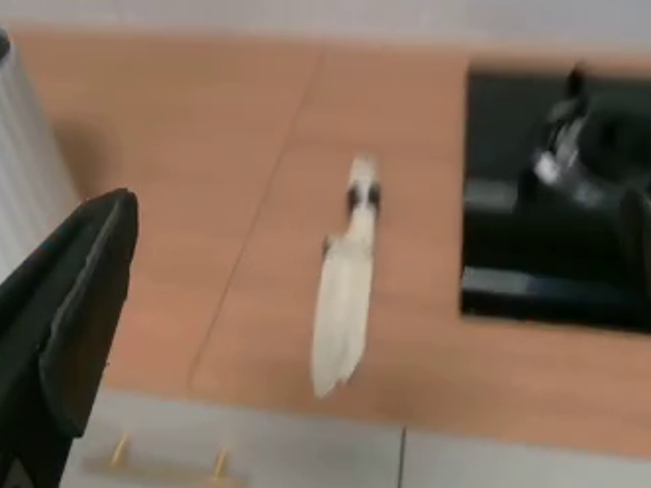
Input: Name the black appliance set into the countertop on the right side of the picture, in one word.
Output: Stove
Input: which one closer to camera, the surface at 275,269 or the surface at 175,451?
Output: surface at 175,451
Input: Give me the direct distance from the point at 342,279 to the surface at 485,432. (Unit: cm) Digits only.
Output: 15.9
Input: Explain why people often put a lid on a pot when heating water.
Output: A lid traps heat and steam, so the water boils faster.
Input: The point at 342,279: less than 70cm from camera? (Y/N)
Output: Y
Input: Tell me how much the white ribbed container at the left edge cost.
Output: Can't tell from the photo.
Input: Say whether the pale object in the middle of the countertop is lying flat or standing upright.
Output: It is lying flat on the countertop.
